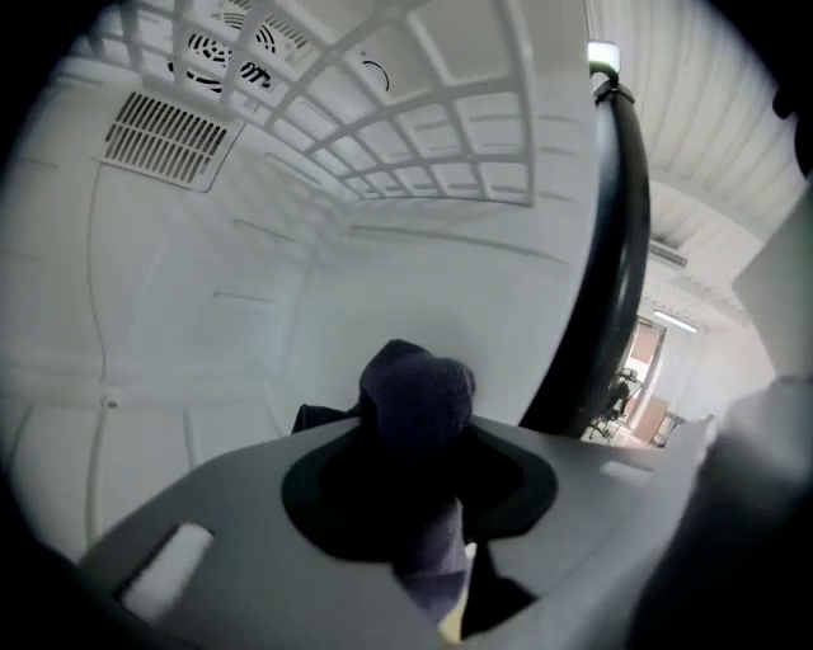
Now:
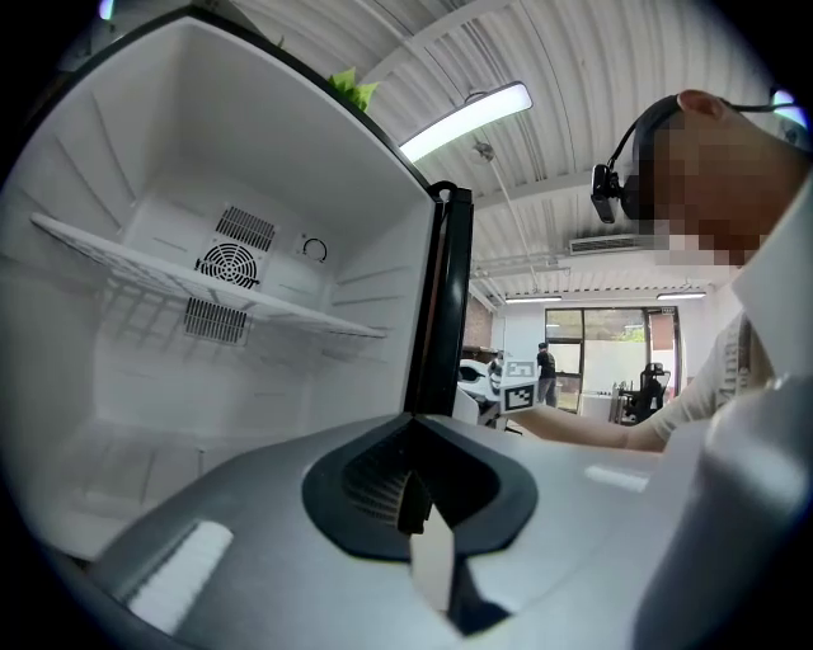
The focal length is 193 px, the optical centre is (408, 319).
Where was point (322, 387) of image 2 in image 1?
[340, 296]
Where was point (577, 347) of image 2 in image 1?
hidden
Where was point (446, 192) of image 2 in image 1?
moved
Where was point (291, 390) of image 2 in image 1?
[280, 295]
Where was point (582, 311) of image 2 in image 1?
hidden
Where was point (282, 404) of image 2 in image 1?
[260, 319]
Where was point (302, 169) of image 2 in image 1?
out of view
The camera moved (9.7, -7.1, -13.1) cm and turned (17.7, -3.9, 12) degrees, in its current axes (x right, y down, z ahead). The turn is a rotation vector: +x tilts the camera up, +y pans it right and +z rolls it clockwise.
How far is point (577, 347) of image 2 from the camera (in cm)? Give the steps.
Same point in image 1: hidden, so can't triangulate
Depth by eye ≈ 348.6 cm
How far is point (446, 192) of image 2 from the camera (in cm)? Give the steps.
Same point in image 1: it moved, so can't triangulate
Depth by eye ≈ 24.6 cm
